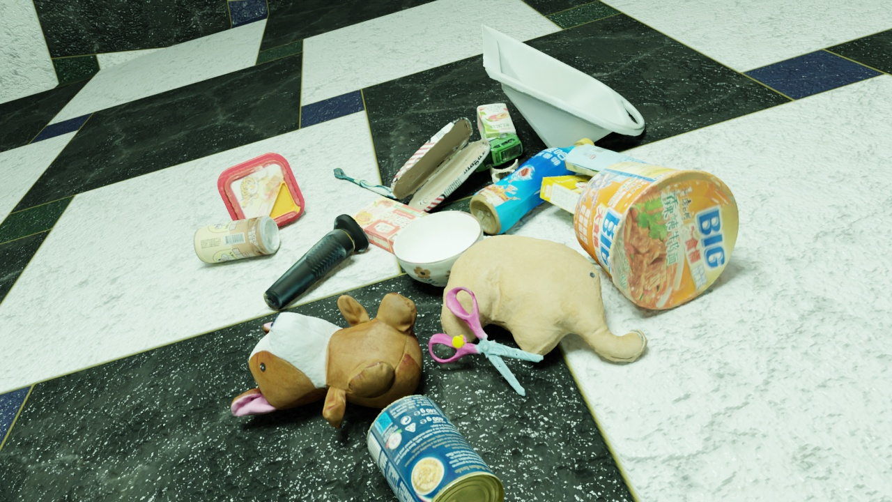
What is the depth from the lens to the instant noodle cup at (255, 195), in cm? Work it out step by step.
Edge pixels: (226, 208), (296, 180)
True size across the view ≈ 12.3 cm
Size in the image = √((296 - 226)² + (208 - 180)²) = 75 px
Focal length ≈ 640 px
Distance = focal length · true size / size in the image = 640 · 12.3 / 75 = 105.0 cm
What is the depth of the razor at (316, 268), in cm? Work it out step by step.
Edge pixels: (358, 223), (273, 309)
True size across the view ≈ 16.6 cm
Size in the image = √((358 - 273)² + (309 - 223)²) = 121 px
Distance = focal length · true size / size in the image = 640 · 16.6 / 121 = 87.8 cm
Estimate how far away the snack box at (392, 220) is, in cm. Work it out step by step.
Edge pixels: (409, 205), (372, 244)
True size across the view ≈ 7.8 cm
Size in the image = √((409 - 372)² + (244 - 205)²) = 54 px
Distance = focal length · true size / size in the image = 640 · 7.8 / 54 = 92.4 cm
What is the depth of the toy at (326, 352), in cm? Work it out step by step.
Edge pixels: (248, 361), (423, 361)
True size across the view ≈ 18.1 cm
Size in the image = 423 - 248 = 175 px
Distance = focal length · true size / size in the image = 640 · 18.1 / 175 = 66.2 cm
